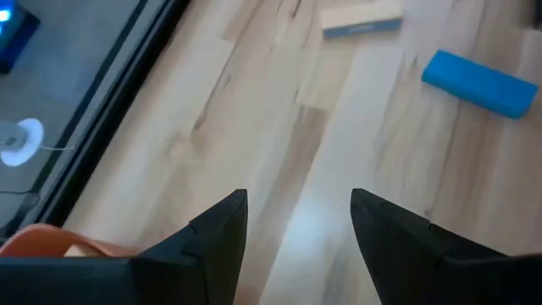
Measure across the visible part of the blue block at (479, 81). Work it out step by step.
Real size ≈ 3.0 cm
Opposite edges: (472, 103), (485, 66)
Size in the image = sqrt((485 - 472)^2 + (103 - 66)^2) = 39 px
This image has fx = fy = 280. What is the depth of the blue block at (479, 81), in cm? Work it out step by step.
Depth = focal length * real size / size in the image = 280 * 3.0 / 39 = 21.5 cm
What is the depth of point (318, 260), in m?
0.21
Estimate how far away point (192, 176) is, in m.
0.27
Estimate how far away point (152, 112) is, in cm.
30.8
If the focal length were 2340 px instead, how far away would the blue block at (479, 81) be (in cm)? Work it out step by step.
Depth = focal length * real size / size in the image = 2340 * 3.0 / 39 = 180.0 cm
